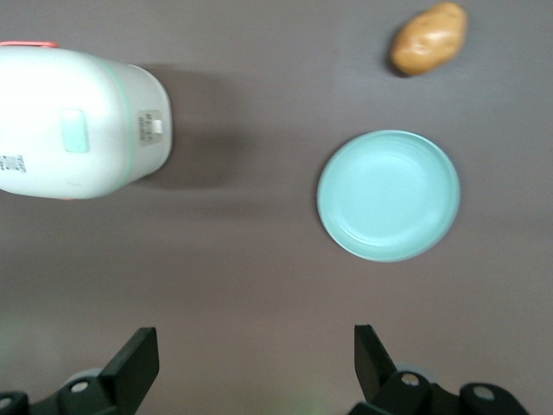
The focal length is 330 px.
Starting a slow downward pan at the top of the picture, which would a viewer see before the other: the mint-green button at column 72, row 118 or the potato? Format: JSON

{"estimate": "the potato"}

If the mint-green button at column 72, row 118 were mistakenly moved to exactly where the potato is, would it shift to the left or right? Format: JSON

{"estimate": "right"}

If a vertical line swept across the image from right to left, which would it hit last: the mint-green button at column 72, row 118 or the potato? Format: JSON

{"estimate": "the mint-green button"}

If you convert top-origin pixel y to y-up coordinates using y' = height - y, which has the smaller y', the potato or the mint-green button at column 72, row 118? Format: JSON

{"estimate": "the mint-green button"}

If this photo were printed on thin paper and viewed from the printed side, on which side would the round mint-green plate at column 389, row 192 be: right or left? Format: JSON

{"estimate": "right"}

